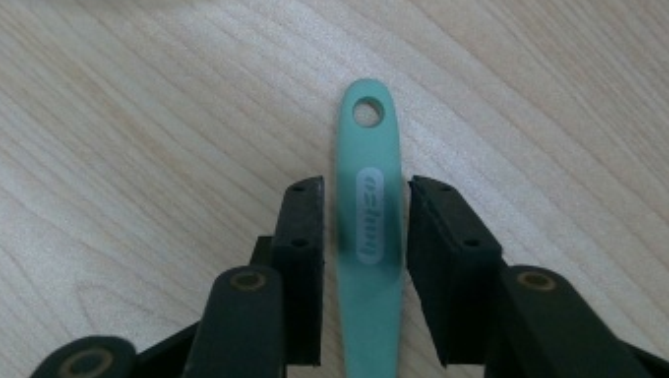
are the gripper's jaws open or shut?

they're open, with a gap between them.

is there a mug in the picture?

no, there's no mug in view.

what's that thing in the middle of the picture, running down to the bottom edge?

it's a blue-green handle with a hole at the top, like the handle of a utensil.

Tell me the distance from the camera to the pale green utensil handle at 368,274.

0.098 metres

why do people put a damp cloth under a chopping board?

it keeps the board from sliding around while you cut.

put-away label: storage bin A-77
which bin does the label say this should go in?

bin A-77

